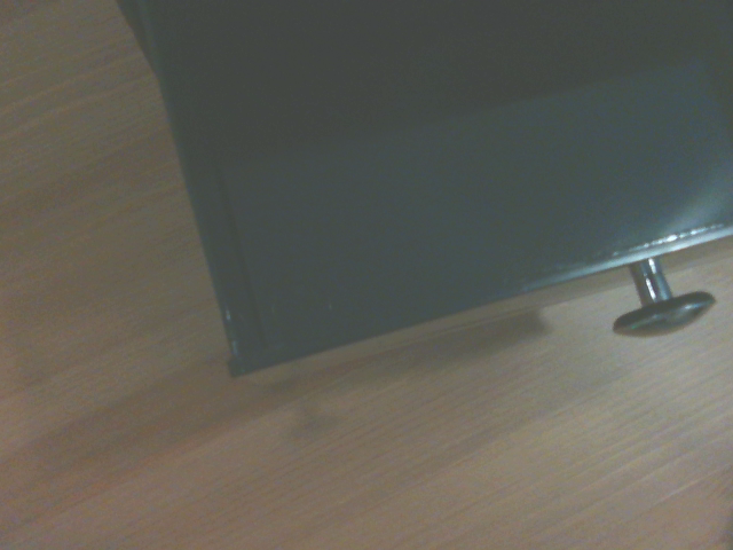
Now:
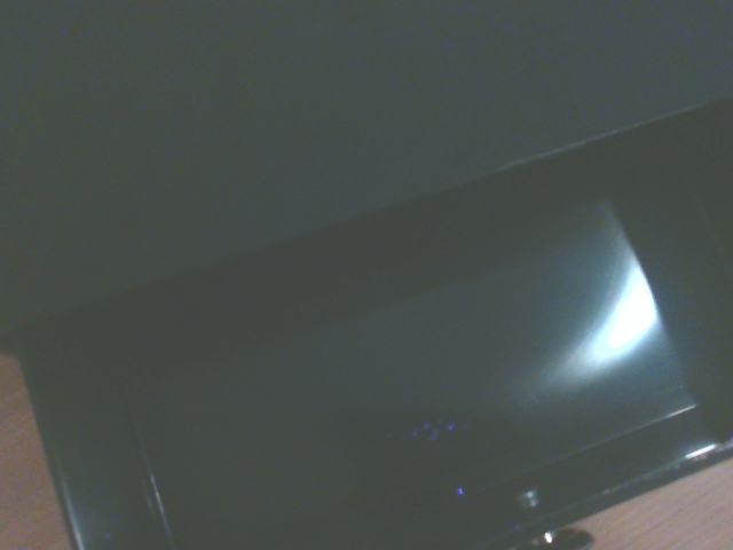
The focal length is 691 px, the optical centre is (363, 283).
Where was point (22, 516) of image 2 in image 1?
[74, 332]
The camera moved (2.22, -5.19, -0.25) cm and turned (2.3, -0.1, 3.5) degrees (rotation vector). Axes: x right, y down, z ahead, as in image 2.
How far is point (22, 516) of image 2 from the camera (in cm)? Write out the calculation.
Match in image 1: (74, 332)
Lens distortion: small
Corrected for the turn = (74, 332) rotated by (-2.3, 0.1, -3.5) degrees = (79, 378)
Disparity in y = 378 - 516 = -138 px
Pixels from centre = 378 - 283 = 95 px
Depth = (focal length * move down - pixels from centre * move ahead) / disparity = (691 * (-5.19) - 95 * (-0.25)) / (-138) = (-3586.29 - (-23.75)) / (-138) = -3562.54 / (-138) = 25.8 cm
